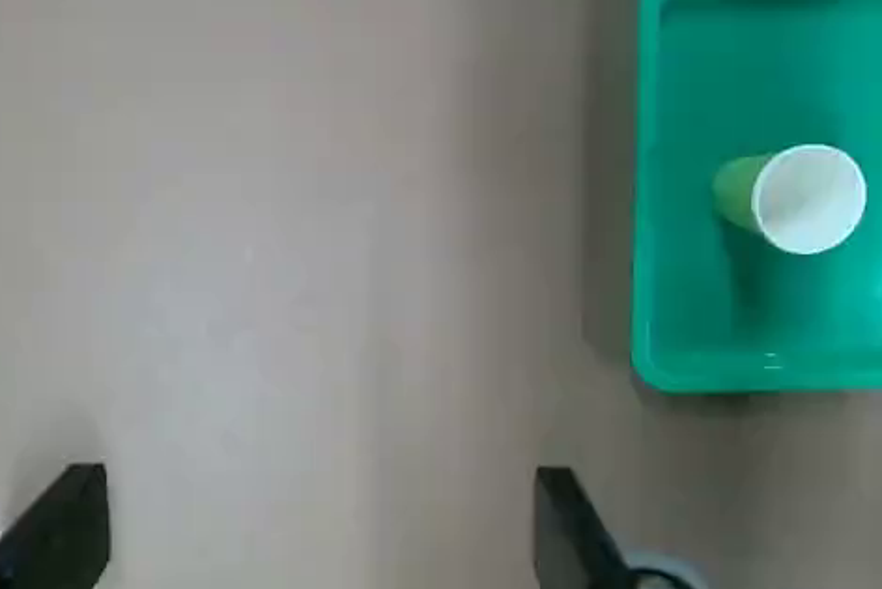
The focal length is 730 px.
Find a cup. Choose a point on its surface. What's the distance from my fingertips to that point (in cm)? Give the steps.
Where the fingertips would meet: pixel (325, 477), depth ≈ 15.6 cm
Cup: pixel (798, 195), depth ≈ 48.5 cm
Ahead = object depth - fingertip depth = 48.5 - 15.6 = 32.9 cm
Right of the fingertips ≈ 30.1 cm
Down from the fingertips ≈ -8.2 cm
Distance = √(ahead² + right² + down²) = √(32.9² + 30.1² + (-8.2)²) = 45.3 cm
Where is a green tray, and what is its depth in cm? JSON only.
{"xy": [768, 53], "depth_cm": 56.1}
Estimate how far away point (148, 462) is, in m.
0.613
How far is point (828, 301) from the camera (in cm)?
58.4
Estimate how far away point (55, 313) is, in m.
0.598
